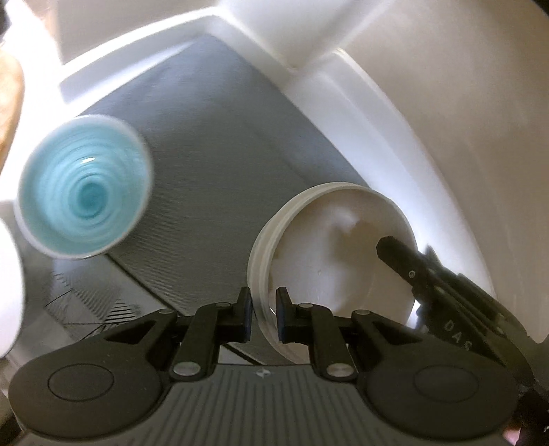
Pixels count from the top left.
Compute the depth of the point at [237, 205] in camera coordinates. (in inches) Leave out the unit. 9.8
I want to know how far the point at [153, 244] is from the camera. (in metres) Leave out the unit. 0.205
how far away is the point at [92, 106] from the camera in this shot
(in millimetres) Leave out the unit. 200
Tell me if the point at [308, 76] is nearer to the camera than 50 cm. yes
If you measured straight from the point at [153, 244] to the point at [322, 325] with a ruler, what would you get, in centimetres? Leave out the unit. 17.3
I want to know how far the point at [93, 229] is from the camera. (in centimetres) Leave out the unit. 17.9
